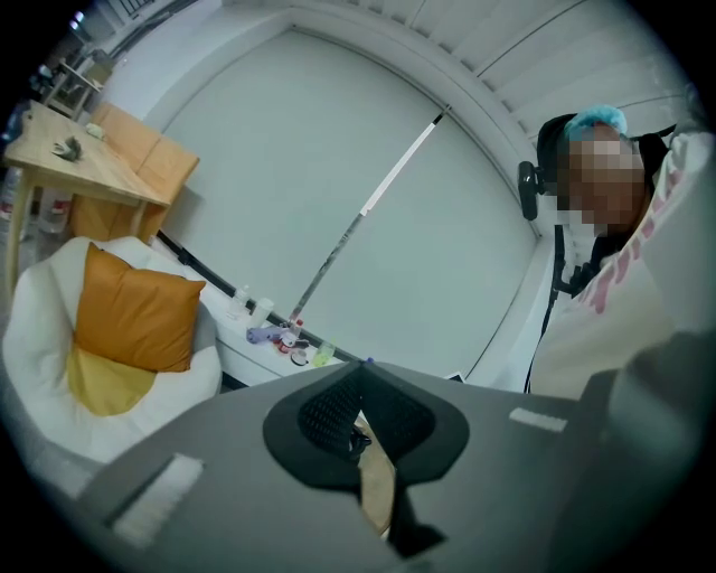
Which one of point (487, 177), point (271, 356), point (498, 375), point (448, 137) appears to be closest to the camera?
point (271, 356)

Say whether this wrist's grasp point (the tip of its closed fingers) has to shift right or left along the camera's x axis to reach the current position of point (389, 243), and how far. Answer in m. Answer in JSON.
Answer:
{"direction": "right", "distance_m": 0.183}

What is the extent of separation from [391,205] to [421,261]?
1.368 feet

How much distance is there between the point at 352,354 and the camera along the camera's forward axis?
3.577 ft

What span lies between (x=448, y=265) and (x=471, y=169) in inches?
34.44

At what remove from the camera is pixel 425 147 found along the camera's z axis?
0.987 meters

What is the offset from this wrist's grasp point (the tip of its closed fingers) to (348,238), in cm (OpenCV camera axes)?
(-7.1, -31.2, 86.1)

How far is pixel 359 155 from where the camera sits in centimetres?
90.2

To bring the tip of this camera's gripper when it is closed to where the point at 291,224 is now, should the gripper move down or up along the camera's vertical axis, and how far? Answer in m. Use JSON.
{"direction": "up", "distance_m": 0.384}

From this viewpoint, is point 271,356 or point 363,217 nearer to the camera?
point 271,356

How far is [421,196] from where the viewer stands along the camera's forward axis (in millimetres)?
1029

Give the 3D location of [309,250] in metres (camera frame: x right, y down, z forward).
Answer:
(-0.284, -0.187, 0.931)

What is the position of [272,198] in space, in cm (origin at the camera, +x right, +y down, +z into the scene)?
(-49.3, -47.9, 84.0)

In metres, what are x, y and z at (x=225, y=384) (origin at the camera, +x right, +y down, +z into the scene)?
(-0.744, 0.566, 0.709)

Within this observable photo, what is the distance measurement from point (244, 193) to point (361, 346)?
1.203 meters

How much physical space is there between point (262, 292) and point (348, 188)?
31.34 inches

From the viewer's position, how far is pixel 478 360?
1.444m

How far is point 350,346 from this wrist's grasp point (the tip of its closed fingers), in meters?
1.037

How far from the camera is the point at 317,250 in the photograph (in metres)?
0.940

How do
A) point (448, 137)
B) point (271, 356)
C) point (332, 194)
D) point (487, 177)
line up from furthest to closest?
point (487, 177) → point (448, 137) → point (332, 194) → point (271, 356)

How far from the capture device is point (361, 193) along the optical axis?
94.4cm

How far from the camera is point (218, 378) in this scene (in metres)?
0.507

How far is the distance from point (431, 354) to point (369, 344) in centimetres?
56.0

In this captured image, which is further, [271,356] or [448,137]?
[448,137]

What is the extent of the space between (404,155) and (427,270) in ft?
2.665

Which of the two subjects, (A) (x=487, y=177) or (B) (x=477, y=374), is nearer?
(A) (x=487, y=177)

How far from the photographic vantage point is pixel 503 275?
134.6 centimetres
